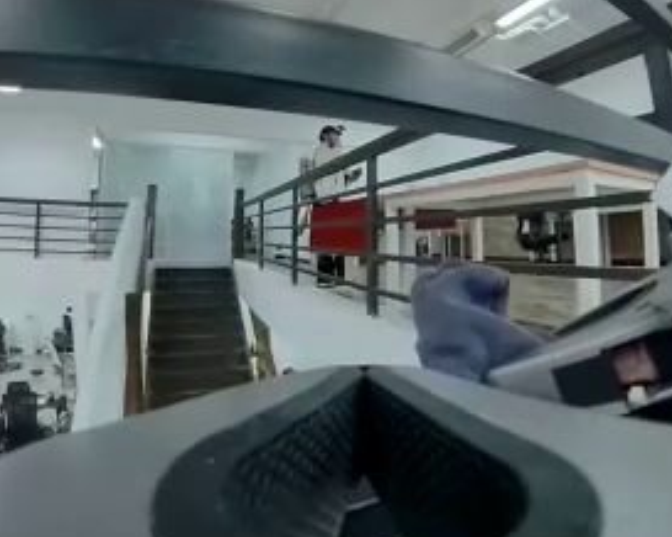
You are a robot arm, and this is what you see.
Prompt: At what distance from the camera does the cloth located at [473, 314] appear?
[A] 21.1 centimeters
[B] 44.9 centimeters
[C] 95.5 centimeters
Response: A

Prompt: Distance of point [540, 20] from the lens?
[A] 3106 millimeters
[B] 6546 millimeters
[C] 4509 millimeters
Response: A

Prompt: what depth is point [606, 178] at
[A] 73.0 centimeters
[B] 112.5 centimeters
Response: B

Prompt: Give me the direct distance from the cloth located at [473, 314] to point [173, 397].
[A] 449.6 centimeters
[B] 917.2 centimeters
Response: A

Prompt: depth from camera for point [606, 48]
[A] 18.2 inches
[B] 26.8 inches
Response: B

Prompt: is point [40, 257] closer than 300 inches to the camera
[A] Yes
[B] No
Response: A

